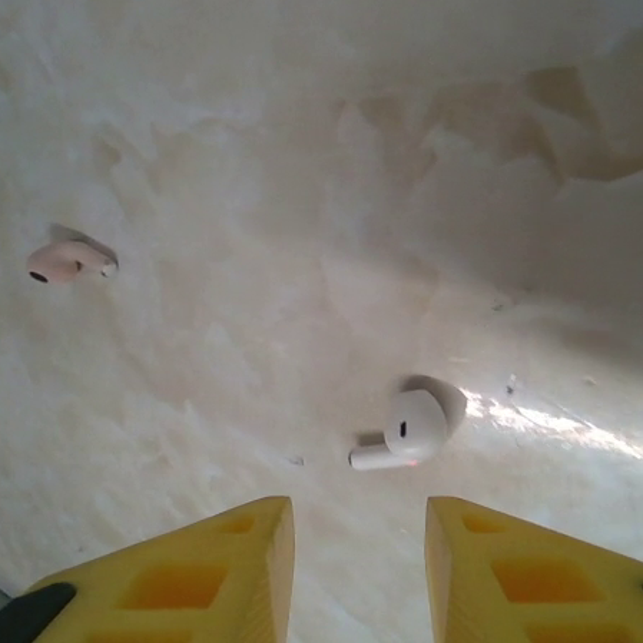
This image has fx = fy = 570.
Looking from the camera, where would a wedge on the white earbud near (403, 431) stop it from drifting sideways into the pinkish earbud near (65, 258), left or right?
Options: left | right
left
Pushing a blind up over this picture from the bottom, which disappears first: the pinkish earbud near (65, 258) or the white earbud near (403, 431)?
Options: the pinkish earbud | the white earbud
the white earbud
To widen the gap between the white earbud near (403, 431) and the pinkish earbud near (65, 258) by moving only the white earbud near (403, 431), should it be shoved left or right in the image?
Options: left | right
right
